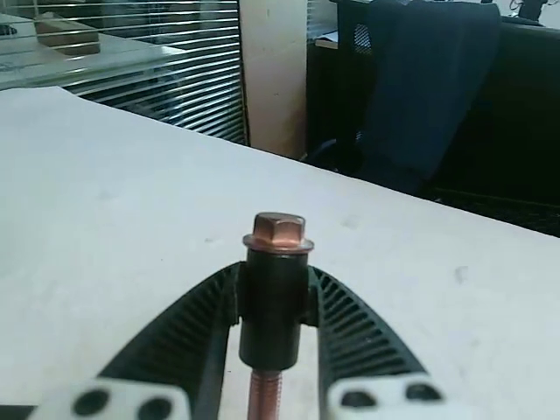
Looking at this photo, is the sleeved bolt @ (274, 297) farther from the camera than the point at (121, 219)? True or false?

False

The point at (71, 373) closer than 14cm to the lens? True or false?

False

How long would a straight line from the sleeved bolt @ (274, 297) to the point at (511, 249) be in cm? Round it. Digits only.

34

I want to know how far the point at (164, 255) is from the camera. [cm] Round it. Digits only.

33

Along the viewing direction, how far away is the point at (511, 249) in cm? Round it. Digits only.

38

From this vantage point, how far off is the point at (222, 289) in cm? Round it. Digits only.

11

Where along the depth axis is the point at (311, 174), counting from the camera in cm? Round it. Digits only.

48

